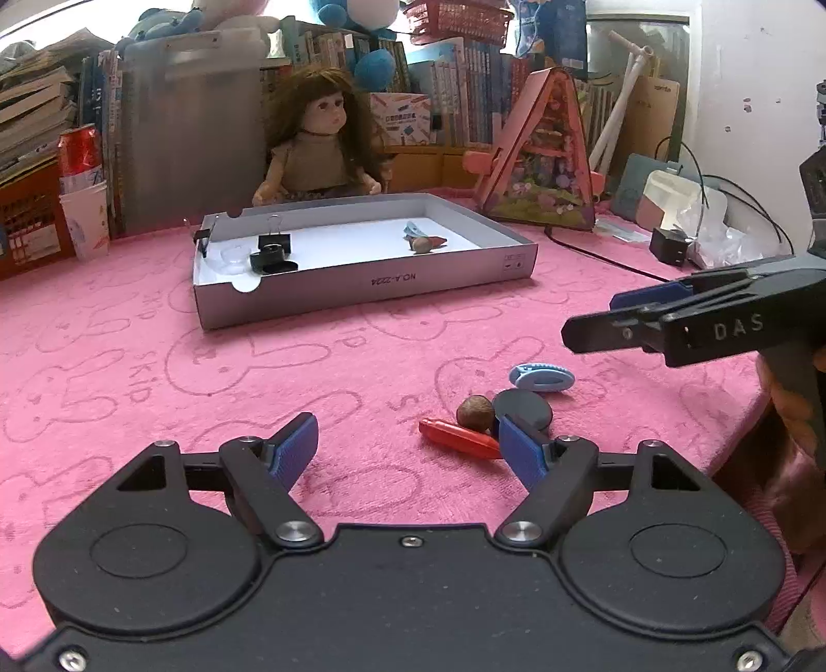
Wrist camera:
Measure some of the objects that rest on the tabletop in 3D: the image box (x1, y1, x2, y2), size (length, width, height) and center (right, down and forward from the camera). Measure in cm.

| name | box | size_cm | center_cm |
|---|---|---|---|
| brown nut | [456, 395, 495, 433] | [1.7, 1.3, 1.8] | [2.9, 4.2, 18.6] |

